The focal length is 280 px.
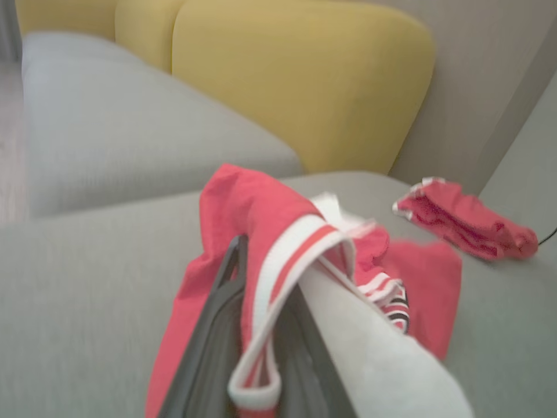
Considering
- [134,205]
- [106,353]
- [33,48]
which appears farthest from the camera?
[33,48]

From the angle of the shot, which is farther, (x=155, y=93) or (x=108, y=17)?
(x=108, y=17)

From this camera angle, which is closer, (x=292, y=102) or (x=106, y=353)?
(x=106, y=353)

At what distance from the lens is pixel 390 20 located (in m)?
0.64

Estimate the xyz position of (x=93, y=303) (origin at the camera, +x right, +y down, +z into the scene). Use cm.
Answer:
(-13.3, 6.8, 18.9)

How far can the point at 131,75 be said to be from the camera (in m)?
0.96

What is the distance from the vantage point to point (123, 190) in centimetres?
45.1

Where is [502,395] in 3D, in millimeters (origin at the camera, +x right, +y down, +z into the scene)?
(172, 143, 216)

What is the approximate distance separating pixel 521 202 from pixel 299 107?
744mm

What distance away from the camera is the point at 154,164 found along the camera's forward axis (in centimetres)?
49.2

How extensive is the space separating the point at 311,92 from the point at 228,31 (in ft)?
1.56

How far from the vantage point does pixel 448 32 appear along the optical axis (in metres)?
0.77

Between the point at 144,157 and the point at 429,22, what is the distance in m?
0.83

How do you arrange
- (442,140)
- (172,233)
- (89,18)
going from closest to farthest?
(172,233), (442,140), (89,18)

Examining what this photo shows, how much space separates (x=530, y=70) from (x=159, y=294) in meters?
0.90

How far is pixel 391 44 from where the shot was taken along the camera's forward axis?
641 mm

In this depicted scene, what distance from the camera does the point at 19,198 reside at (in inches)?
33.28

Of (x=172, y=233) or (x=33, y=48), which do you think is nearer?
(x=172, y=233)

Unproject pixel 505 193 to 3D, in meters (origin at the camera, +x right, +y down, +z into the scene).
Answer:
(0.711, -0.049, 0.933)

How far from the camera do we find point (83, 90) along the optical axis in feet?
2.34

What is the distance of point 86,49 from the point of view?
4.398 ft

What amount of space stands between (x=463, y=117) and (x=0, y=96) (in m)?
2.33

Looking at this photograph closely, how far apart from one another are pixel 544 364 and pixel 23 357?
16.13 inches
